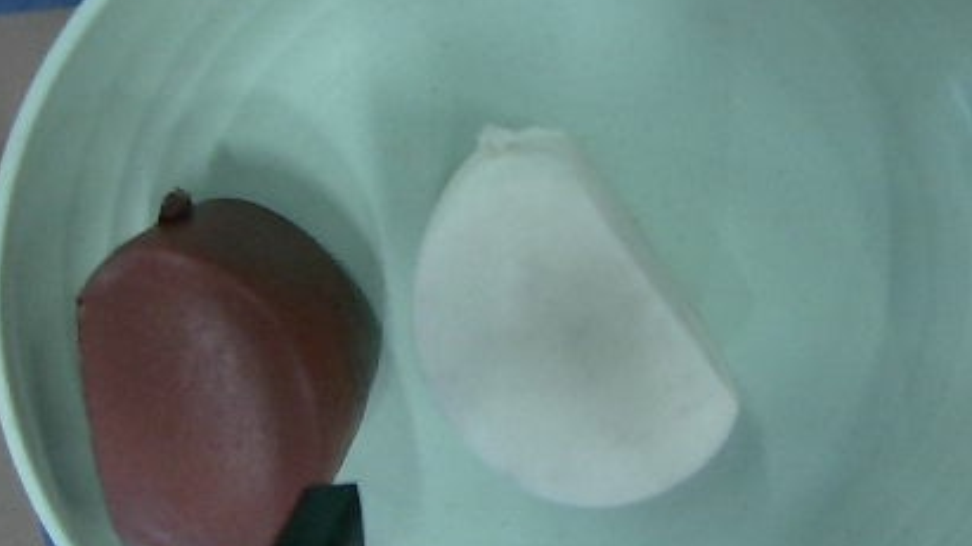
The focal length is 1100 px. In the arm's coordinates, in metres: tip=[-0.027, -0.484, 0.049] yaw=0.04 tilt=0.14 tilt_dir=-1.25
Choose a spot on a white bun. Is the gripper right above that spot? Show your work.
White bun: at (571, 348)
Going straight down, the gripper lands at: (670, 420)
Error right in the image ≈ -0.017 m
Error up in the image ≈ 0.013 m
Image right, in the arm's axes = (cos(yaw), sin(yaw)) = (cos(0.04), sin(0.04)) = (0.999, 0.040)
Image up, in the arm's axes = (-sin(yaw), cos(yaw)) = (-0.040, 0.999)
Move = error right * image right + error up * image up = -0.017 * (0.999, 0.040) + 0.013 * (-0.040, 0.999) = (-0.018, 0.012) m
Goal = tip + move = (-0.027, -0.484) + (-0.018, 0.012) = (-0.045, -0.472) m
Distance to move = sqrt((-0.018)^2 + 0.012^2) = 0.022 m
Lined up (within 0.02 m)? 0.022 >= 0.02, so no
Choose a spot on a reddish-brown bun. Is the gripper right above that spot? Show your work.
Reddish-brown bun: at (218, 412)
Going straight down, the gripper lands at: (670, 420)
Error right in the image ≈ -0.074 m
Error up in the image ≈ 0.006 m
Image right, in the arm's axes = (cos(yaw), sin(yaw)) = (cos(0.04), sin(0.04)) = (0.999, 0.040)
Image up, in the arm's axes = (-sin(yaw), cos(yaw)) = (-0.040, 0.999)
Move = error right * image right + error up * image up = -0.074 * (0.999, 0.040) + 0.006 * (-0.040, 0.999) = (-0.074, 0.003) m
Goal = tip + move = (-0.027, -0.484) + (-0.074, 0.003) = (-0.101, -0.481) m
Distance to move = sqrt((-0.074)^2 + 0.003^2) = 0.074 m
Lined up (within 0.02 m)? 0.074 >= 0.02, so no
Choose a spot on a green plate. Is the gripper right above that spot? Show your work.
Green plate: at (883, 67)
Going straight down, the gripper lands at: (670, 420)
Error right in the image ≈ 0.042 m
Error up in the image ≈ 0.054 m
Image right, in the arm's axes = (cos(yaw), sin(yaw)) = (cos(0.04), sin(0.04)) = (0.999, 0.040)
Image up, in the arm's axes = (-sin(yaw), cos(yaw)) = (-0.040, 0.999)
Move = error right * image right + error up * image up = 0.042 * (0.999, 0.040) + 0.054 * (-0.040, 0.999) = (0.040, 0.056) m
Goal = tip + move = (-0.027, -0.484) + (0.040, 0.056) = (0.013, -0.428) m
Distance to move = sqrt(0.040^2 + 0.056^2) = 0.069 m
Lined up (within 0.02 m)? 0.069 >= 0.02, so no
